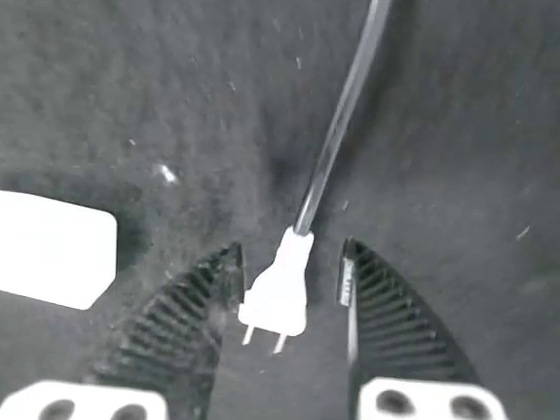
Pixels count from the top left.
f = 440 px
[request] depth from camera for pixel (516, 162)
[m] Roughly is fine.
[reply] 0.14 m
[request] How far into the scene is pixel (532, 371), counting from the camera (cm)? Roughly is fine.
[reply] 17 cm
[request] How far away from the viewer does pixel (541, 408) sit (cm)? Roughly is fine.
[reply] 18 cm
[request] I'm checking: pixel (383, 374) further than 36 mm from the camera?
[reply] Yes
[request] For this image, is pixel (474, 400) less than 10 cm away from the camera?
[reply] Yes
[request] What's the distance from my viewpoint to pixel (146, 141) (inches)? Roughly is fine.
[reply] 6 in
